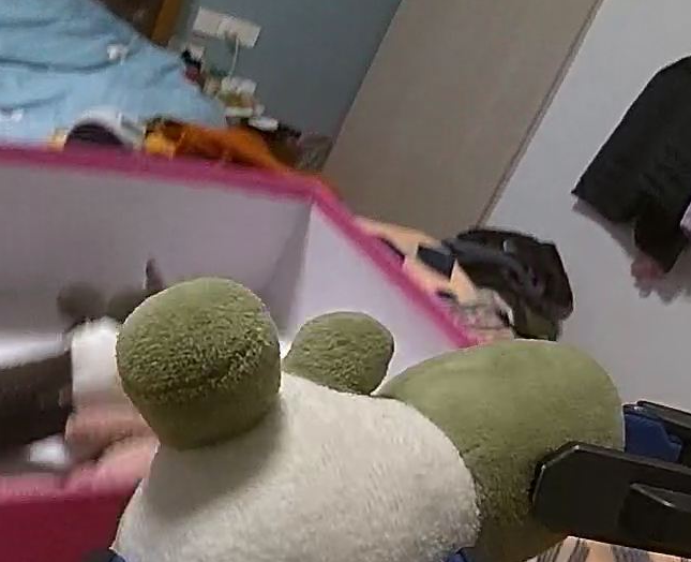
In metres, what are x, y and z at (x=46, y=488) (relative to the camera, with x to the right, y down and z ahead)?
(-0.078, 0.052, 0.154)

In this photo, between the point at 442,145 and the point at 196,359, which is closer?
the point at 196,359

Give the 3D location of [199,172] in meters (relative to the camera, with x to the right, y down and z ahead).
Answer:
(-0.090, -0.070, 0.407)

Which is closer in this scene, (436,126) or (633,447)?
(633,447)

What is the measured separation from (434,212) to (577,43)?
76.7 cm

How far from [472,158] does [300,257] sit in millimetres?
1778

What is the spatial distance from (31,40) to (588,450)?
1664 mm

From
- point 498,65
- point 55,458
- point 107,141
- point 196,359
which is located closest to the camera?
point 196,359

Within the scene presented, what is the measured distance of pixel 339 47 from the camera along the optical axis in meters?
2.52

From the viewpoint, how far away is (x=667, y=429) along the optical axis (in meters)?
0.18

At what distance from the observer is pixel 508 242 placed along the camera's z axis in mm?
1770

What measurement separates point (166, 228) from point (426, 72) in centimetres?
211.4

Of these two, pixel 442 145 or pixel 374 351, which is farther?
pixel 442 145

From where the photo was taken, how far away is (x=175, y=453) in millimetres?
111

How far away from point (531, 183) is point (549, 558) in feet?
5.54

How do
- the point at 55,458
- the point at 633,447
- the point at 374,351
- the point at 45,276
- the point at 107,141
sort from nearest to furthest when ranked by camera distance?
1. the point at 374,351
2. the point at 633,447
3. the point at 55,458
4. the point at 45,276
5. the point at 107,141

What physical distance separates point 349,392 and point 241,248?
1.103ft

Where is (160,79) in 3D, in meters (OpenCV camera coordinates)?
(-0.451, -0.518, 1.566)

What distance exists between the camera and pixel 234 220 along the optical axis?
435mm

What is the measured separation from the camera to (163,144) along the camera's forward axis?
796 millimetres

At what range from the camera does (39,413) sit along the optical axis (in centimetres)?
26.8

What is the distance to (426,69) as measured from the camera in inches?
92.50

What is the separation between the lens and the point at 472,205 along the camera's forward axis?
212.4 cm
